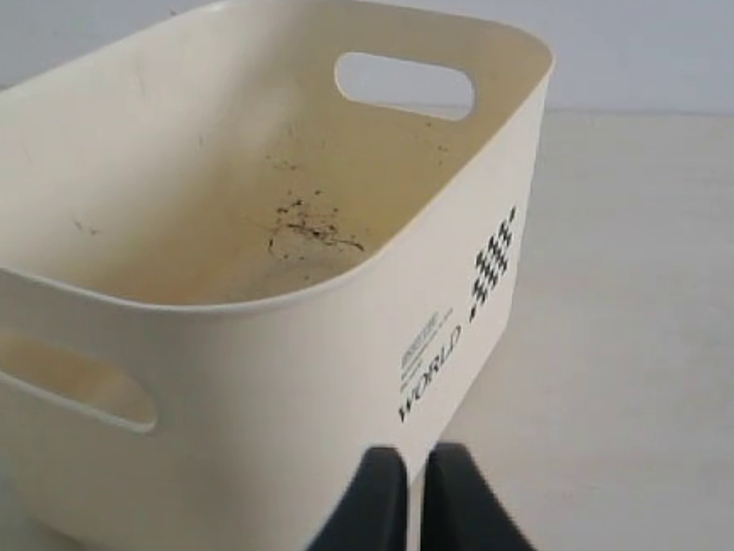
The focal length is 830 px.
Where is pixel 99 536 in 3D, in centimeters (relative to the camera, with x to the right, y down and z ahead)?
(-9.7, 9.5, 31.2)

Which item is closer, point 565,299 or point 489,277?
point 489,277

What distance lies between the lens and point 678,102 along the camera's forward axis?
635 millimetres

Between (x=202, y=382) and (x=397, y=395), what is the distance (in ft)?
0.27

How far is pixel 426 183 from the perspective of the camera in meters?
0.44

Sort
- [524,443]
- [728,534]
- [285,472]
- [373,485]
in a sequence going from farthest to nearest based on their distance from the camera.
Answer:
[524,443] → [728,534] → [285,472] → [373,485]

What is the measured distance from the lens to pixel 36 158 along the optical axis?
332 mm

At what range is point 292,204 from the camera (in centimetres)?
49.6

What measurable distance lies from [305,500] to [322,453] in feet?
0.07

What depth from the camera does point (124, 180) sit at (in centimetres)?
38.0

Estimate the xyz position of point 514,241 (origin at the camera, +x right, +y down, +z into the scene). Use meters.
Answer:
(0.067, -0.015, 0.374)

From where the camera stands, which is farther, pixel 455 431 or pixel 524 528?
pixel 455 431

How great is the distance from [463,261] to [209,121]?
0.18m

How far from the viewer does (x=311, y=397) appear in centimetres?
23.4

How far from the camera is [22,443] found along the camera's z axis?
0.958 feet

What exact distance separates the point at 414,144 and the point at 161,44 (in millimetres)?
130

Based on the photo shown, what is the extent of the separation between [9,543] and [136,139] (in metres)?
0.17

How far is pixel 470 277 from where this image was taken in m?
0.32

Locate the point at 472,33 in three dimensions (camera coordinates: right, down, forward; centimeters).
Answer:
(4.8, -11.0, 37.9)

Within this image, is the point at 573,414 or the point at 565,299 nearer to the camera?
the point at 573,414

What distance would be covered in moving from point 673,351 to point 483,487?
337 millimetres

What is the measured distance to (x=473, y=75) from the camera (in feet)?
1.27

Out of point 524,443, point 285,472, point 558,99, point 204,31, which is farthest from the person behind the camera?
point 558,99
